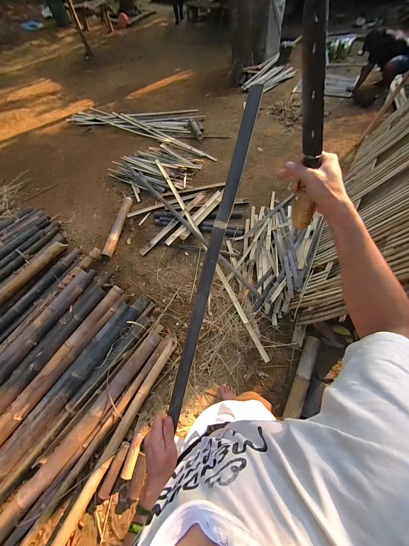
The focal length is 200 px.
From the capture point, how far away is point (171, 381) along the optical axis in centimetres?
138.4

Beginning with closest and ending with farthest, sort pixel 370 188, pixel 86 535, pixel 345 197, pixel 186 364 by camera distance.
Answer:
pixel 345 197 < pixel 186 364 < pixel 86 535 < pixel 370 188

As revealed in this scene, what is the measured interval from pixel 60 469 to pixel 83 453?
0.471 feet

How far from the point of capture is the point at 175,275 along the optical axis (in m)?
1.814

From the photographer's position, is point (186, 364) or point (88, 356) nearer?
point (186, 364)

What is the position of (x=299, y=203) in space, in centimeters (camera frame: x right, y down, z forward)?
(20.1, -14.8, 43.0)

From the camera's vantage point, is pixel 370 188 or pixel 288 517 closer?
pixel 288 517

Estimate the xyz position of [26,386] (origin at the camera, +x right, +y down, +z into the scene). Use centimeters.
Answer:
(-121.4, 77.2, 138.8)

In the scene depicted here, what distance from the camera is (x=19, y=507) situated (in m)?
1.100

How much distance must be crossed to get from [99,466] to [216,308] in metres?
1.168

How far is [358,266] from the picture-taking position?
348 millimetres

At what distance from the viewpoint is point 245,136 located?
40.4 centimetres

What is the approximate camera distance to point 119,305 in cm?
166.7

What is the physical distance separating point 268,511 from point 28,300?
219.8 centimetres

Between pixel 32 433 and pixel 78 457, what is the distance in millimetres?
323

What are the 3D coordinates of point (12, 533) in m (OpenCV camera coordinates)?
(-0.997, 1.353, 1.056)

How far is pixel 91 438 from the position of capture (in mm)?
1234

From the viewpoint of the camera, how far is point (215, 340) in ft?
4.832

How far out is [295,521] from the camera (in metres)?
0.154

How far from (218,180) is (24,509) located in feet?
9.775

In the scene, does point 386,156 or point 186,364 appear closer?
point 186,364

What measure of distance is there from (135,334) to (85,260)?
90.6cm

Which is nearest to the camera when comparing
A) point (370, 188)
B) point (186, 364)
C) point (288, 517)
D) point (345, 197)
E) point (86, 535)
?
point (288, 517)
